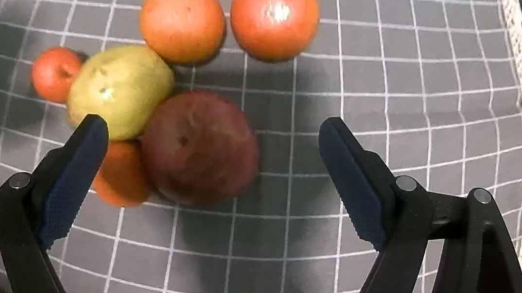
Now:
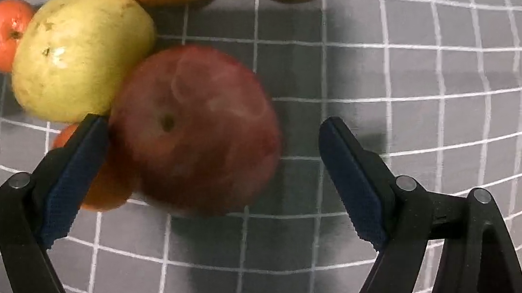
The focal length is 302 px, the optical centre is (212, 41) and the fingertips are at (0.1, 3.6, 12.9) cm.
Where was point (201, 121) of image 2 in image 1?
[206, 140]
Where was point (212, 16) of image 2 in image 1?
[213, 71]
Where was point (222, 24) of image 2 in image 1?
[220, 76]
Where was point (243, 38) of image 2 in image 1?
[235, 87]
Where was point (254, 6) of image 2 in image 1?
[244, 65]
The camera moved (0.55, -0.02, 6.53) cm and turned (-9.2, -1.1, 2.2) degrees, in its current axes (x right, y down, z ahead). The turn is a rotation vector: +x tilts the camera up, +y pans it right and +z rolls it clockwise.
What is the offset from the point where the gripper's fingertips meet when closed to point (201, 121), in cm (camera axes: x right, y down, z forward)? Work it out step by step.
In image 1: (206, 140)
Lens distortion: too large to triangulate
Depth ≈ 10.1 cm
Right of the camera = (x - centre x) × depth / focal length = (201 - 212) × 10.1 / 302 = -0.4 cm
Down from the camera = (y - centre y) × depth / focal length = (121 - 41) × 10.1 / 302 = 2.7 cm
From the fingertips = (right, down, depth) - fingertips = (-0.4, 2.7, 10.1) - (0.1, 3.6, 12.9) = (-0.5, -0.9, -2.8) cm
Would the fingertips close on that exact spot? maybe
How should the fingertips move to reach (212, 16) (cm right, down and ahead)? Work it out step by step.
In image 1: (213, 71)
Lens distortion: small
Without the rotation = (213, 71) rotated by (9.2, 1.1, -2.2) degrees = (219, 22)
Parallax in x = 219 - 212 = 7 px, too small to triangulate
Depth ≈ 17.3 cm
Right of the camera = (x - centre x) × depth / focal length = (212 - 212) × 17.3 / 302 = 0.0 cm
Down from the camera = (y - centre y) × depth / focal length = (16 - 41) × 17.3 / 302 = -1.4 cm
From the fingertips = (right, down, depth) - fingertips = (0.0, -1.4, 17.3) - (0.1, 3.6, 12.9) = (-0.1, -5.0, 4.4) cm
Would the fingertips close on that exact spot? no
